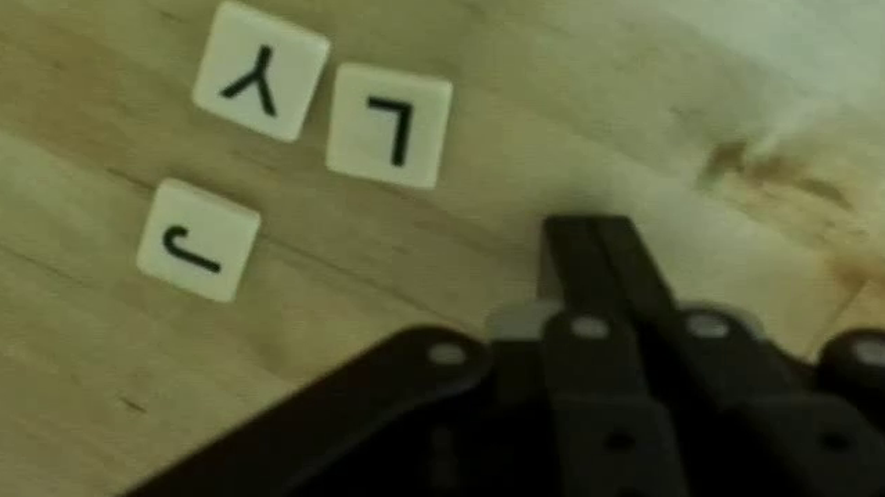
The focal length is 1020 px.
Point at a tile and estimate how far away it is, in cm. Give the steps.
Location: (265, 54)
Edge pixels: (206, 50), (315, 93)
Apparent span = √((315 - 206)² + (93 - 50)²) = 117 px
Physical span ≈ 1.9 cm
Distance from the camera = focal length × physical span / apparent span = 1020 × 1.9 / 117 = 16.6 cm
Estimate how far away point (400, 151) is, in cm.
16.8
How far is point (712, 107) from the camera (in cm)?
16.2
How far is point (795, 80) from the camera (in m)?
0.158
